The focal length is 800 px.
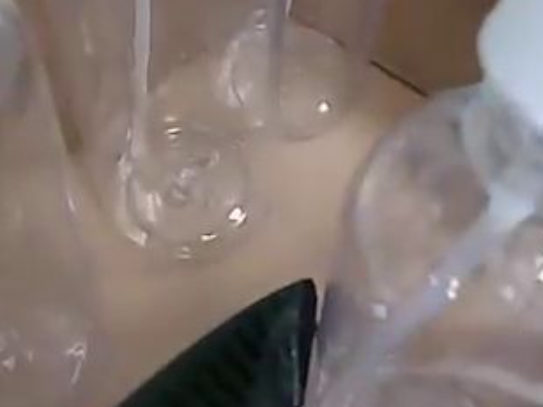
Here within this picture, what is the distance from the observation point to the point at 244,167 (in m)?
0.220

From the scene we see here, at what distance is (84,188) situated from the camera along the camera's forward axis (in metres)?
0.223

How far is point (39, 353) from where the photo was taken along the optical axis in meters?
0.187

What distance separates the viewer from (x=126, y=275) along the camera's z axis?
0.676 feet

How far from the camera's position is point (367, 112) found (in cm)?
23.7

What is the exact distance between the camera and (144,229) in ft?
0.693

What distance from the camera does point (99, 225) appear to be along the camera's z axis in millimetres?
215

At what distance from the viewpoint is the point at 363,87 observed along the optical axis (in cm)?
23.8
